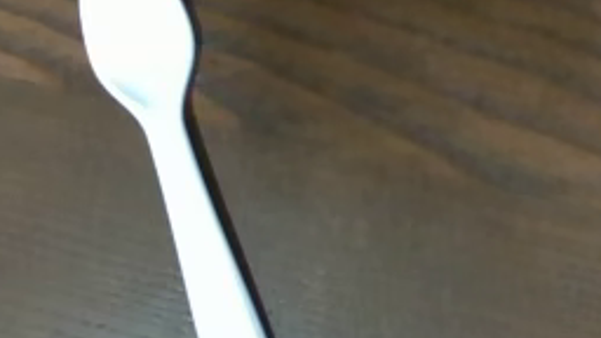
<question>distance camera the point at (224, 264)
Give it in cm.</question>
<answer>About 24.0 cm.</answer>
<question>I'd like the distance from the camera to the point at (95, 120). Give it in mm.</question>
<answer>Roughly 245 mm.</answer>
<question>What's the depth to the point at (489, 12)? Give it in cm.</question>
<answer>24.8 cm.</answer>
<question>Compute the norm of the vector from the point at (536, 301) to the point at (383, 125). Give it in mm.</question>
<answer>About 75 mm, straight-line.</answer>
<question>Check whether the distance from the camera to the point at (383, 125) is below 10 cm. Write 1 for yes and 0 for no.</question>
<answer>0</answer>
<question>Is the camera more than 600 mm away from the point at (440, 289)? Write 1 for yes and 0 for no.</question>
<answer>0</answer>
